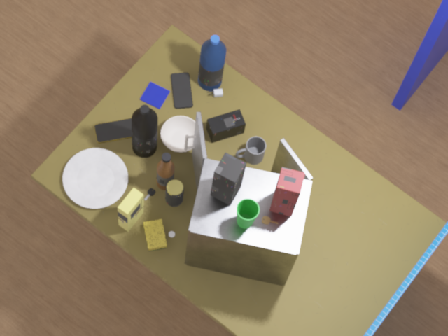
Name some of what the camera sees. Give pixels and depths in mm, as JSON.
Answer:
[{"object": "bottle", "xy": [164, 171], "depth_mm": 3611}, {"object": "phone", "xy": [113, 130], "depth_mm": 3816}]

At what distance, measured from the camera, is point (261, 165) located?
381.4cm

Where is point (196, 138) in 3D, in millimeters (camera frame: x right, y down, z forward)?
(-92, -97, 3588)

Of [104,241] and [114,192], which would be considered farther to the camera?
[104,241]

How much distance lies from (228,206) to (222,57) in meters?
0.60

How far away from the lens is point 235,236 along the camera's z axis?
3.34 metres

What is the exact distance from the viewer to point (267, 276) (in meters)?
3.59

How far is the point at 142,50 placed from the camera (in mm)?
4717

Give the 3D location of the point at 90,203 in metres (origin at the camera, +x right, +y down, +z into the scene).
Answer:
(-0.458, 0.121, 3.702)

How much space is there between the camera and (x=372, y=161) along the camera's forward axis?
4.59m

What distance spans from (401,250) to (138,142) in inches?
38.66

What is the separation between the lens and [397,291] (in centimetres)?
350.2

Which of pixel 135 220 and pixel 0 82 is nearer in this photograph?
pixel 135 220

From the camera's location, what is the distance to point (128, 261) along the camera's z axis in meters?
4.35

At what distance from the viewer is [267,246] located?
10.934ft

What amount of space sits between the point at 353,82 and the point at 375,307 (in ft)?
4.52

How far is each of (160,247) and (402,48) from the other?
173.7 cm

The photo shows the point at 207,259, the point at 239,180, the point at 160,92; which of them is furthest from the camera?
the point at 160,92
